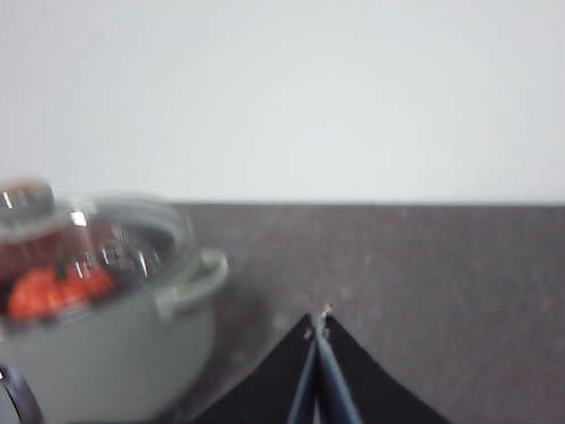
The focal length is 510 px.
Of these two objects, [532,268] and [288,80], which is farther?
[288,80]

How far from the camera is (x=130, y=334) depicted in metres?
0.361

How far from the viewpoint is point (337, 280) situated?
603 mm

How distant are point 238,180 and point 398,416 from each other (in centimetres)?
80.3

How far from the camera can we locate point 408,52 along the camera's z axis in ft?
2.386

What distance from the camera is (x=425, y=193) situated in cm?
80.4

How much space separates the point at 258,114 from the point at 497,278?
44.5 centimetres

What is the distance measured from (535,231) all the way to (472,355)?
0.290 meters

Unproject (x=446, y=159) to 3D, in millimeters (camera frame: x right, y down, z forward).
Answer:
(253, -80, 774)

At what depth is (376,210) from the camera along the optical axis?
785 millimetres

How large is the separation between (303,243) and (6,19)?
596mm

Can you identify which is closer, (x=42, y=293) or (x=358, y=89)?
(x=42, y=293)

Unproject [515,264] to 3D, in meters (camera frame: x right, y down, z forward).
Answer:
(0.279, 0.062, 0.593)

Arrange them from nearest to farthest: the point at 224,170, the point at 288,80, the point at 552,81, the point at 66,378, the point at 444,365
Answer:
the point at 66,378, the point at 444,365, the point at 552,81, the point at 288,80, the point at 224,170

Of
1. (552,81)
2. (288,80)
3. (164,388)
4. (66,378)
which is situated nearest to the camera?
(66,378)

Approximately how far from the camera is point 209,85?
2.689ft

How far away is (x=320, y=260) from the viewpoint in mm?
656

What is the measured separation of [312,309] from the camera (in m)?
0.554

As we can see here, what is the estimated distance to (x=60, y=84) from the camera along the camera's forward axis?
876 millimetres

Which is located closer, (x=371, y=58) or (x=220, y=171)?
(x=371, y=58)

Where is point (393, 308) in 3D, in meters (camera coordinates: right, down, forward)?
(0.119, 0.103, 0.537)

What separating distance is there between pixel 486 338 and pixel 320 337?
41.8 cm

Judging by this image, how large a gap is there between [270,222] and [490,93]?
0.373 metres
